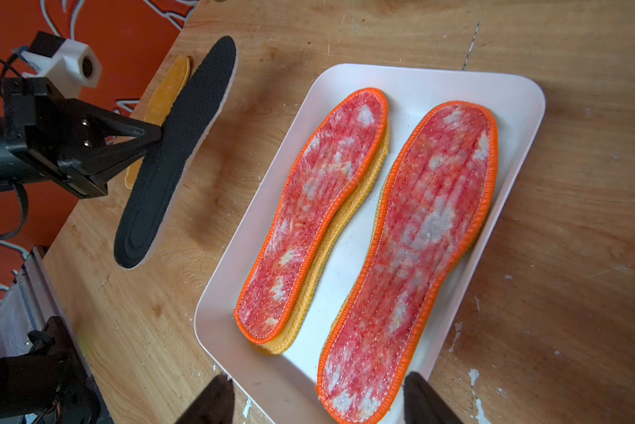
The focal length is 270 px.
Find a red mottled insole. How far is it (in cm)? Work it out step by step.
Pixel: (435, 206)
Opposite edges: (339, 421), (476, 105)
Size in pixels = √((476 − 339)² + (421 − 105)²) = 344 px
True size ≈ 24.0 cm
Distance = focal length × true size / size in pixels = 270 × 24.0 / 344 = 18.8 cm
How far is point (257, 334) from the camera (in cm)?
23.8
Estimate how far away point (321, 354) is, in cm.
20.6
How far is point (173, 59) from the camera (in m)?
0.510
